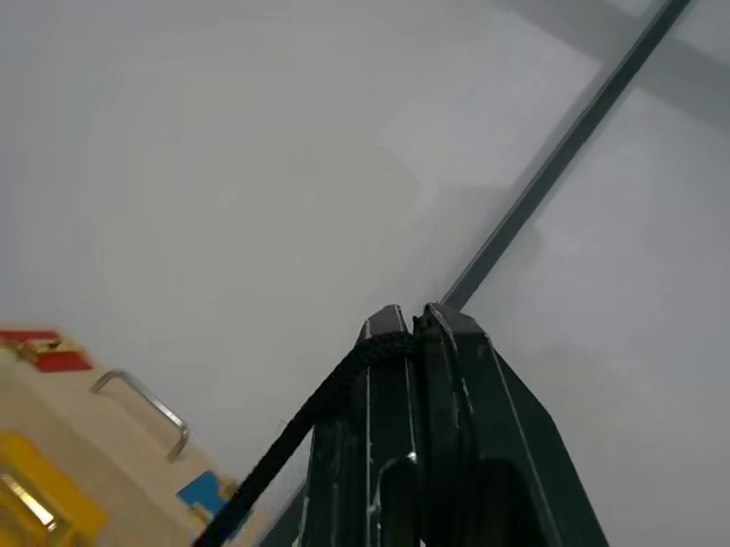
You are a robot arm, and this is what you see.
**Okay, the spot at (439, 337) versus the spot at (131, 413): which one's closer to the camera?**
the spot at (439, 337)

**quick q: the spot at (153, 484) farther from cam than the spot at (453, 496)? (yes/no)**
yes

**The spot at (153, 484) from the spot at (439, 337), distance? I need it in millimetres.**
350 mm

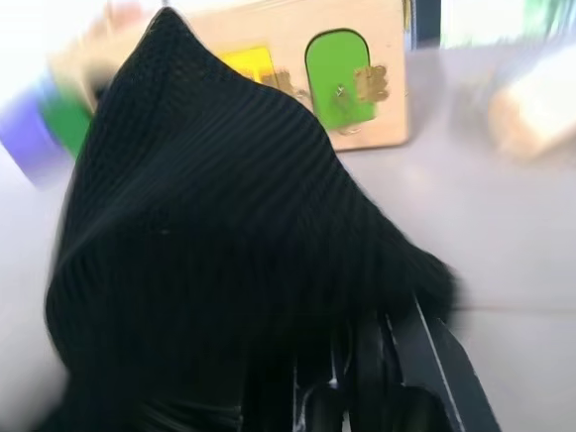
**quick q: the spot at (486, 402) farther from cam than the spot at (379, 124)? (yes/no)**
no

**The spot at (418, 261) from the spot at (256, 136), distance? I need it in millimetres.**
37 mm

